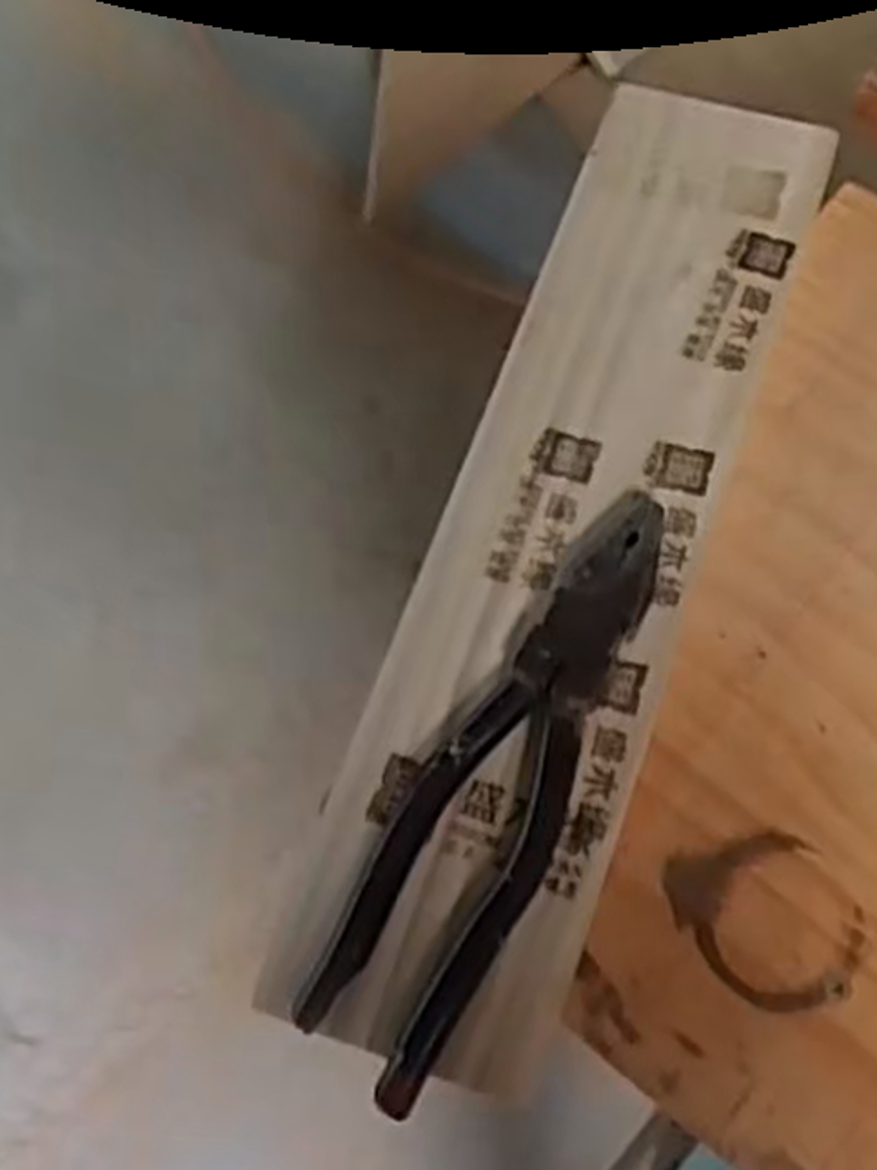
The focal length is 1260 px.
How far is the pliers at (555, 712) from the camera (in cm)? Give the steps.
Edges: (630, 489), (317, 1029)
Real span across the view ≈ 19.5 cm
Span in the image = √((630 − 317)² + (1029 − 489)²) = 624 px
Distance from the camera = focal length × real span ÷ span in the image = 1260 × 19.5 ÷ 624 = 39.4 cm
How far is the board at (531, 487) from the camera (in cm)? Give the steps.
Edges: (710, 102), (389, 1065)
Real span across the view ≈ 35.3 cm
Span in the image = √((710 − 389)² + (1065 − 102)²) = 1015 px
Distance from the camera = focal length × real span ÷ span in the image = 1260 × 35.3 ÷ 1015 = 43.8 cm
